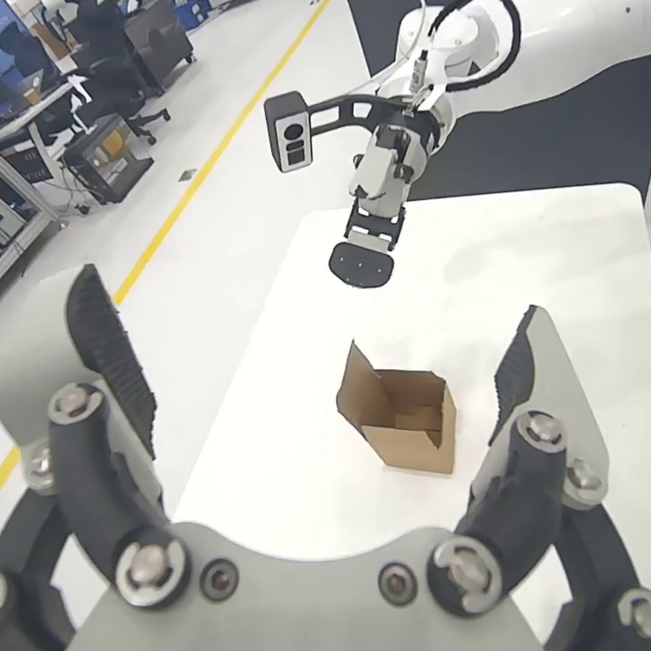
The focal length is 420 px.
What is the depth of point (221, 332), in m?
1.79
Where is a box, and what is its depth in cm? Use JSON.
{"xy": [404, 413], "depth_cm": 55.3}
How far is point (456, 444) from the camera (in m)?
0.51
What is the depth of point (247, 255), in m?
2.05
